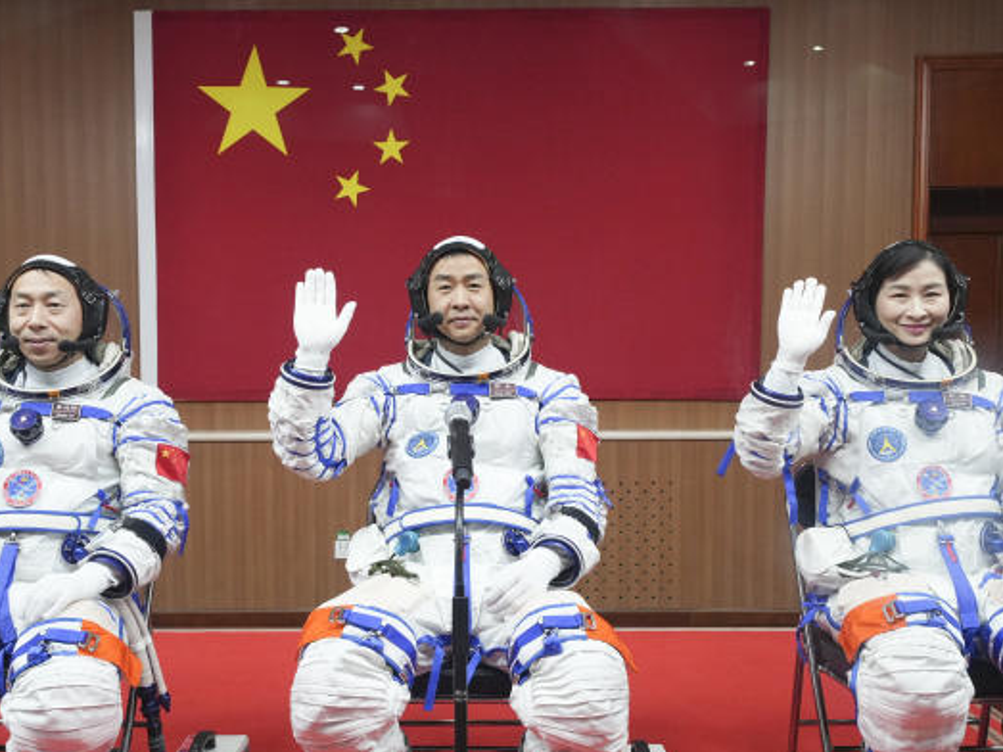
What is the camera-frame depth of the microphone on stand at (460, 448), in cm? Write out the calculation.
Opposite edges: (462, 398), (461, 488)
True size across the view ≈ 15.7 cm
Size in the image = √((462 - 461)² + (488 - 398)²) = 90 px
Focal length ≈ 970 px
Depth = focal length × true size / size in the image = 970 × 15.7 / 90 = 169.2 cm
